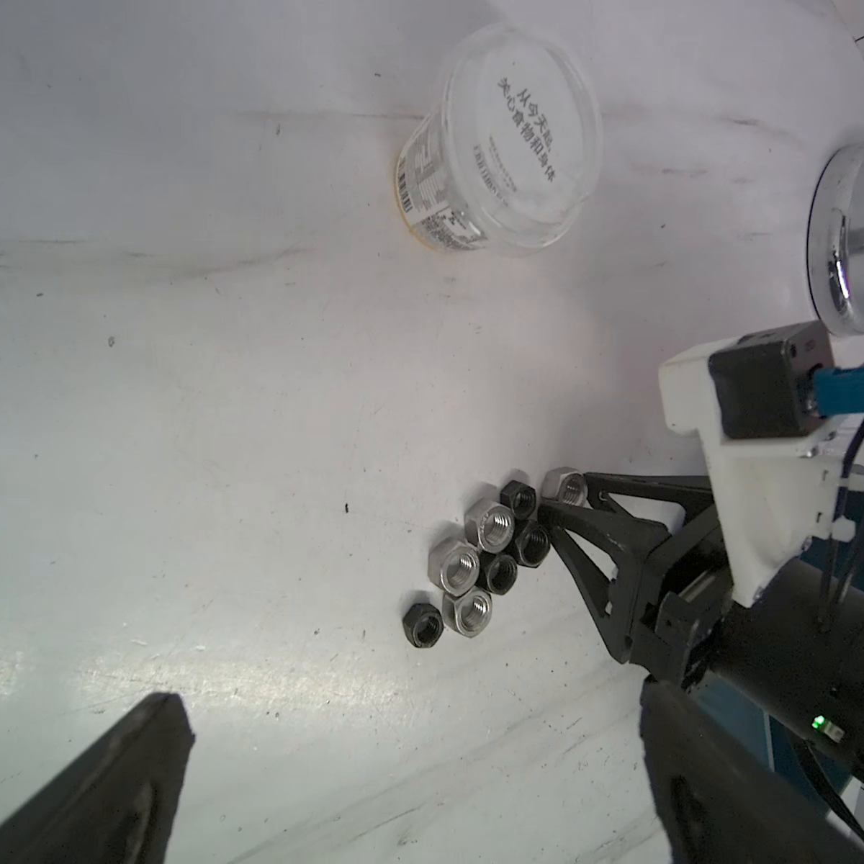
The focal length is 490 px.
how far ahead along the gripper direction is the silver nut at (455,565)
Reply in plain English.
Around 5.2 in to go.
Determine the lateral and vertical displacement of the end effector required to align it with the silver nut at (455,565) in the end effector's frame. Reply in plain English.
Move 1.1 in right and 3.2 in down.
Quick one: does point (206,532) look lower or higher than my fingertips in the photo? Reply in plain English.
In the photo, point (206,532) appears higher than the fingertips.
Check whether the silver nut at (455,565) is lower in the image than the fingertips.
No.
